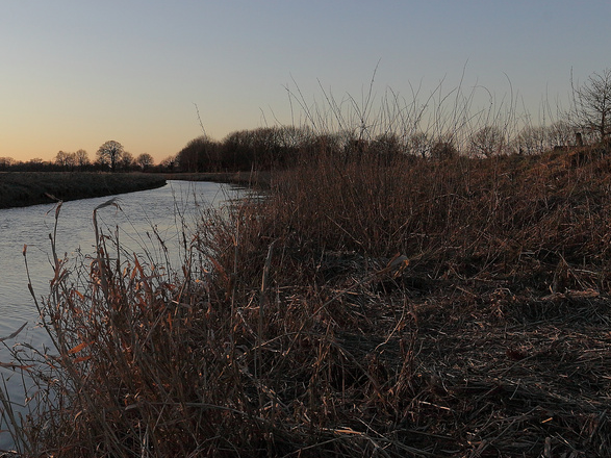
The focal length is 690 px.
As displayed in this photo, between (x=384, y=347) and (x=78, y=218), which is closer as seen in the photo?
(x=384, y=347)

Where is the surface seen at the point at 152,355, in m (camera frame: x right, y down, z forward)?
(-0.70, 0.56, 3.06)

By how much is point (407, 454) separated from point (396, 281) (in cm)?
331

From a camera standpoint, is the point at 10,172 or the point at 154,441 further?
the point at 10,172

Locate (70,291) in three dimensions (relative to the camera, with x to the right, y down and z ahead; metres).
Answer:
(-1.20, 0.33, 3.37)

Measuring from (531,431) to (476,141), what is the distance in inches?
314

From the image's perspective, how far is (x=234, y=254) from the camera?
573 centimetres

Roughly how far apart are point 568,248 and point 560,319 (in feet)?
5.87

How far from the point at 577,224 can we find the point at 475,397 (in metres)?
3.68

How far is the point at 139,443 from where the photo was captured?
2.80m

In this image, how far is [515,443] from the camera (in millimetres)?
3516

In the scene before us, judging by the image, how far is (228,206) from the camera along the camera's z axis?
423 inches

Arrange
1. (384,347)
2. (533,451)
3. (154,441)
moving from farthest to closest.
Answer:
1. (384,347)
2. (533,451)
3. (154,441)

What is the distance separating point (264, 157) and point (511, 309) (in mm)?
6792

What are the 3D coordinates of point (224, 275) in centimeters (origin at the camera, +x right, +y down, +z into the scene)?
(-69, 36, 557)

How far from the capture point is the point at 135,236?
12821 mm

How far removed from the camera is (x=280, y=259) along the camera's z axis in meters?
7.29

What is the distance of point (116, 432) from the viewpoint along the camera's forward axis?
3.09 m

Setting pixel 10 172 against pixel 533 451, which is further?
pixel 10 172

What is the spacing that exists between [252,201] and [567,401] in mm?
7001

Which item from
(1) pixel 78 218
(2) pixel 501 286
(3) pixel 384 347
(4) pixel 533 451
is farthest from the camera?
(1) pixel 78 218

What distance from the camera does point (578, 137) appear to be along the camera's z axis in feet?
42.6

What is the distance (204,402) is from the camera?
9.14 feet
